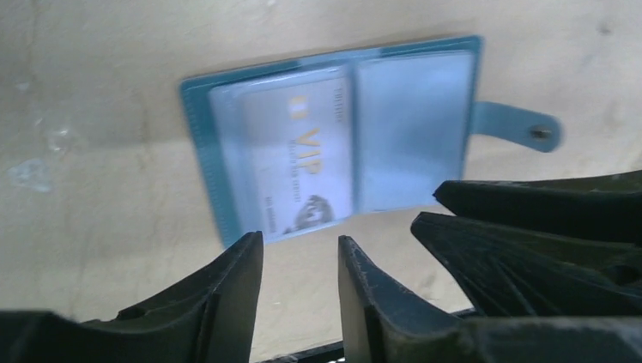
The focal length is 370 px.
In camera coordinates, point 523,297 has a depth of 14.5 cm.
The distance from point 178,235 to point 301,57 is 12.0 cm.
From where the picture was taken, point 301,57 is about 18.3 cm away.
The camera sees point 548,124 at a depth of 20.1 cm.
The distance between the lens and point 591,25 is 23.7 cm.
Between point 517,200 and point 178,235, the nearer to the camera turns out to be point 517,200.
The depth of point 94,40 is 15.0 cm.
